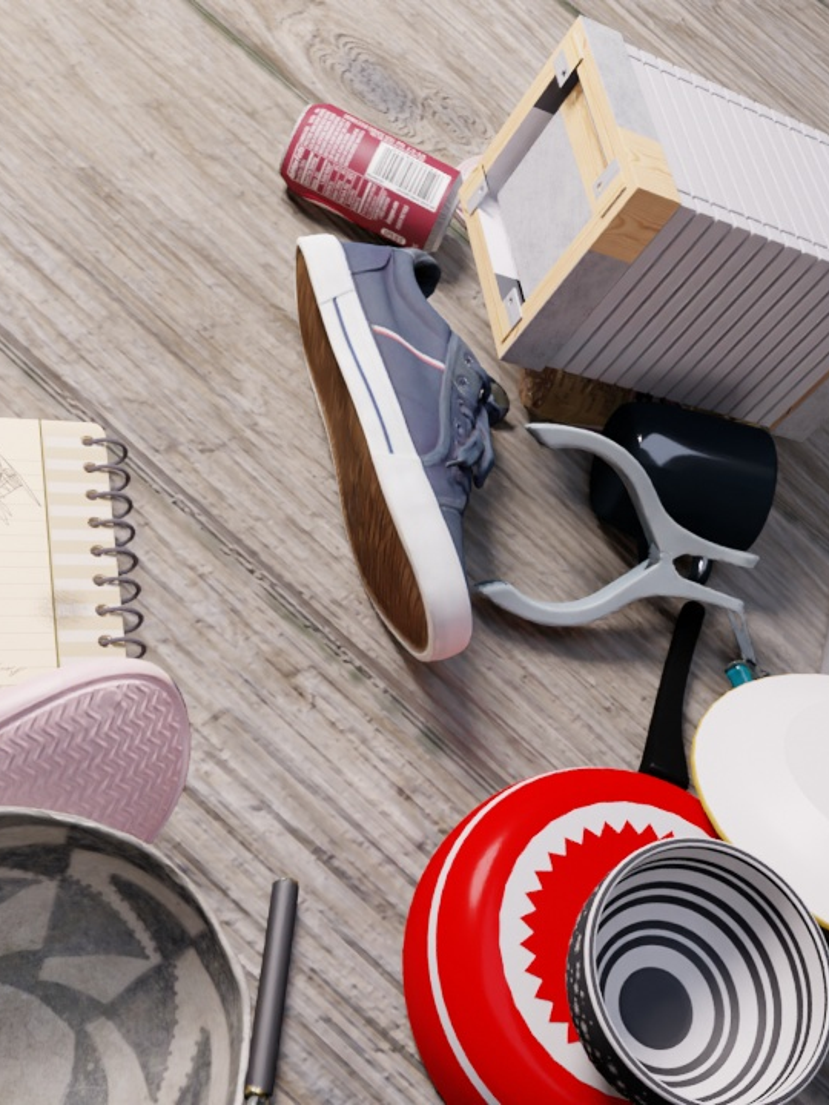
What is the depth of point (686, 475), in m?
0.837
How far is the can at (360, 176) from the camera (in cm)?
94.5
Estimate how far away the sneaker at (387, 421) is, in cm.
81.0
